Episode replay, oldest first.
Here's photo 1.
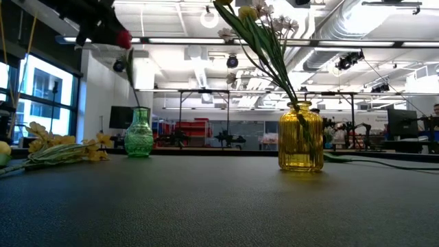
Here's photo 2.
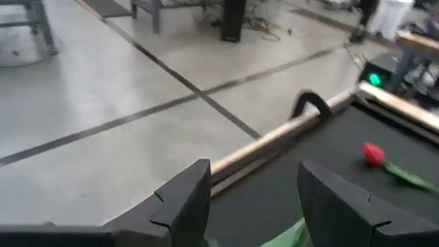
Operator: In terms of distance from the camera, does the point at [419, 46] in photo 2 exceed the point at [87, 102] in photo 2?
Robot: no
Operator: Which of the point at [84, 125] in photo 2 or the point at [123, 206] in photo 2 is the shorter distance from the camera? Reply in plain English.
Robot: Checking the point at [84, 125] in photo 2 against the point at [123, 206] in photo 2, the one with less depth is the point at [123, 206] in photo 2.
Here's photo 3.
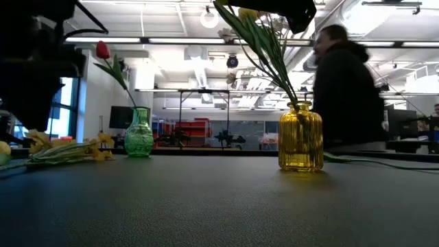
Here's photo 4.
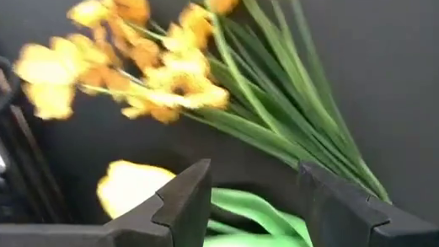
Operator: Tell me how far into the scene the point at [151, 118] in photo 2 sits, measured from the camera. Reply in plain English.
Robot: The estimated depth of the point at [151, 118] in photo 2 from the camera is 2.18 m.
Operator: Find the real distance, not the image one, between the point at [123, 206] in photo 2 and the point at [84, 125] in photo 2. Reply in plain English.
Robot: The direct distance between the point at [123, 206] in photo 2 and the point at [84, 125] in photo 2 works out to 0.82 m.
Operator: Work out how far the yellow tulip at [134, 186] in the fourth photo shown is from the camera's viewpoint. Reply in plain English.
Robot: As far as I can tell, the yellow tulip at [134, 186] in the fourth photo shown is 0.14 m from the camera.
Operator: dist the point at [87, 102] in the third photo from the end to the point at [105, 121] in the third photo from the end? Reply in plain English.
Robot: distance from the point at [87, 102] in the third photo from the end to the point at [105, 121] in the third photo from the end is roughly 0.32 m
